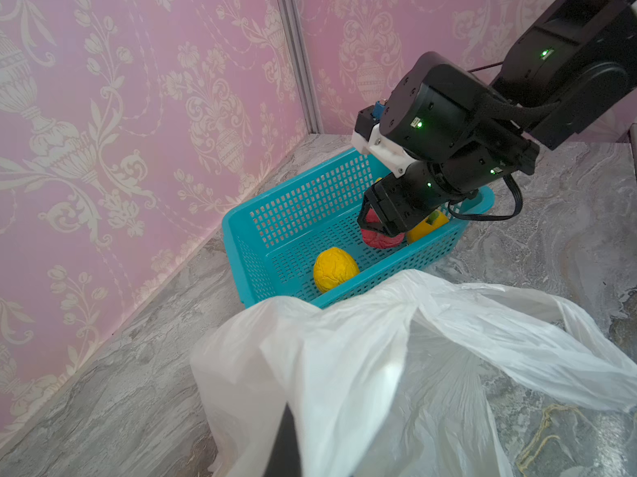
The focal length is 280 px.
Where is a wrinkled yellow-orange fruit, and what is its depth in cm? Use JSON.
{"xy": [336, 268], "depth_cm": 40.0}
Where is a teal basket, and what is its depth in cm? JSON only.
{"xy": [298, 220], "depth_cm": 54.1}
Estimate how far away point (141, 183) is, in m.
0.523
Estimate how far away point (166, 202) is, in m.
0.571
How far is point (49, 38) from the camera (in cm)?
38.7
